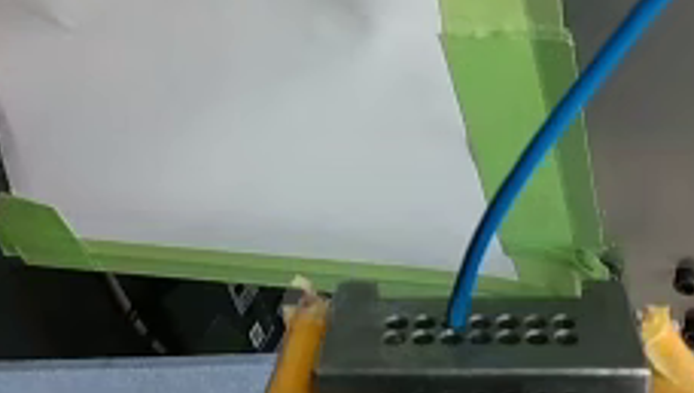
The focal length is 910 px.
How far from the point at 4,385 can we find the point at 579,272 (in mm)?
291

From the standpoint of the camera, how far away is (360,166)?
362 millimetres

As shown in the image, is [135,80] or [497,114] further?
[135,80]

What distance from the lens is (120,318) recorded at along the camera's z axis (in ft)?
2.868

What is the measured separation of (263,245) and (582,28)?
210mm

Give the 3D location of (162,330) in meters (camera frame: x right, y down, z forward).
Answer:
(-0.172, 0.126, 0.892)

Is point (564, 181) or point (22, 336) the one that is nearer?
point (564, 181)

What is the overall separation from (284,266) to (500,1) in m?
0.204

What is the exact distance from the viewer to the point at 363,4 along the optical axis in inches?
11.83

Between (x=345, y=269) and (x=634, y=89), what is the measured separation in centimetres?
18.3

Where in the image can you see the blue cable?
(576,108)

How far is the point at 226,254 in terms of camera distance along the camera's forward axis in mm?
455

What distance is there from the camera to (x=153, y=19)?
358mm

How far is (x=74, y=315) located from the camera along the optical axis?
0.836m

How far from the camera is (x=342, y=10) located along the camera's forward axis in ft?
1.007

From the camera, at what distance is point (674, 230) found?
1.043ft

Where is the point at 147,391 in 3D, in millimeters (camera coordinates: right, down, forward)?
(-94, 93, 450)

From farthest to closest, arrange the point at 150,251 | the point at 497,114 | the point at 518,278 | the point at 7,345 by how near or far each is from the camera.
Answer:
the point at 7,345 → the point at 150,251 → the point at 518,278 → the point at 497,114
